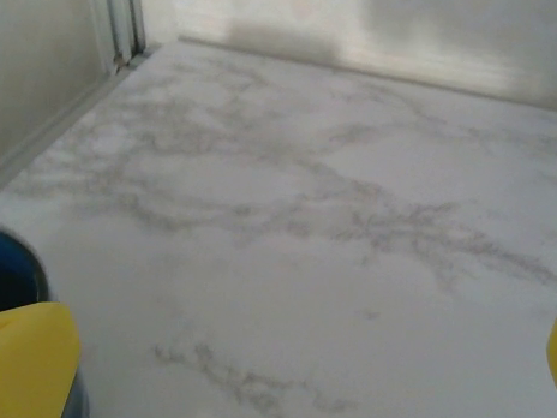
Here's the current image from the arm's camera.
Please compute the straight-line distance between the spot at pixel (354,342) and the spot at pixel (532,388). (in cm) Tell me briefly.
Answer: approx 8.8cm
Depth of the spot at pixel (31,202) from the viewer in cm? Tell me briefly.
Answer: Roughly 29.8cm from the viewpoint.
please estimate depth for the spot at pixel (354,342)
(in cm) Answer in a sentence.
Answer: The depth is 23.7cm.
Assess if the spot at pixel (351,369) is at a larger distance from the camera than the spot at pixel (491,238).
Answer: No.
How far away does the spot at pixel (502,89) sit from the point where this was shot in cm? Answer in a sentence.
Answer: I'd estimate 43.8cm.
